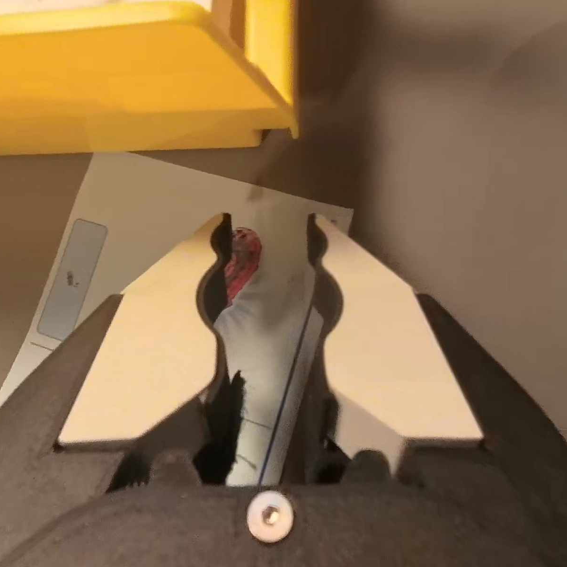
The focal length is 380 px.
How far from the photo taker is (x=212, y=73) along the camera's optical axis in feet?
0.293

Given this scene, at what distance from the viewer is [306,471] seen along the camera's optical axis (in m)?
0.158

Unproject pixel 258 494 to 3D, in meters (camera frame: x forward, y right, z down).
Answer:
(0.055, -0.004, 0.029)

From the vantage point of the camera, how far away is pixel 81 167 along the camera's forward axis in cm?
17.5

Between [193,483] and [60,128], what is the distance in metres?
0.137

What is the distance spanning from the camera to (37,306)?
0.565ft

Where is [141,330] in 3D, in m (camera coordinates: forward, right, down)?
(0.084, -0.032, 0.010)

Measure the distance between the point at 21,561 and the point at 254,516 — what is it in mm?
29

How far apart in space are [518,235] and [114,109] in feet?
0.520

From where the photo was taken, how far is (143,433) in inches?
2.56

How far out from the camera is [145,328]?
0.276ft

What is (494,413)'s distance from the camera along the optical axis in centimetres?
7.0

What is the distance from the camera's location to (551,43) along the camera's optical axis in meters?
0.160

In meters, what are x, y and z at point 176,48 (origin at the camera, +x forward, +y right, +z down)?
(0.077, -0.023, -0.051)

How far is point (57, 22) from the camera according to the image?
69mm
